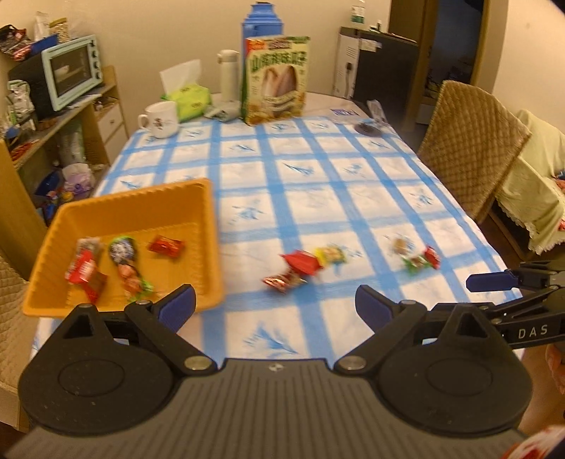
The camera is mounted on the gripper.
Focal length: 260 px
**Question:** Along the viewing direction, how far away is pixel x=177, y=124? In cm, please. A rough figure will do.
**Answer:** The camera is 64 centimetres from pixel x=177, y=124.

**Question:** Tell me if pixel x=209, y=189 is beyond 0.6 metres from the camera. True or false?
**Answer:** false

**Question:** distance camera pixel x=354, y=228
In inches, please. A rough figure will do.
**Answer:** 16 inches.

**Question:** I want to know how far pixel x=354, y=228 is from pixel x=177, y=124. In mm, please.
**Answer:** roughly 525 millimetres

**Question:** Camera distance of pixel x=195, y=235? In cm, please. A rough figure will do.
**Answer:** 38 centimetres, roughly.

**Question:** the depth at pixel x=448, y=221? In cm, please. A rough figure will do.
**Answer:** Estimated at 43 centimetres.

